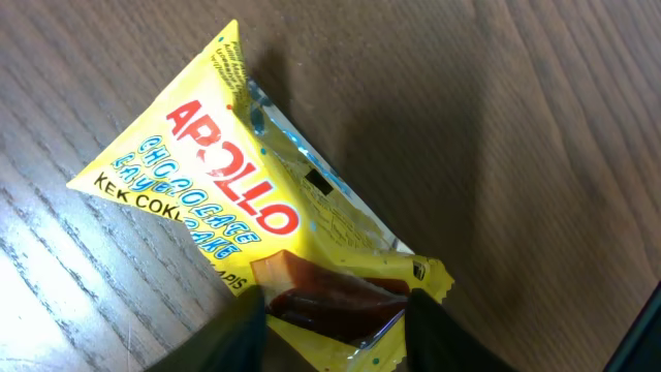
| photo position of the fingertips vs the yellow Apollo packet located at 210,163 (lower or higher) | Lower |
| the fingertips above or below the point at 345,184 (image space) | Below |
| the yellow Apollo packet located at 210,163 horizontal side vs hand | Left |
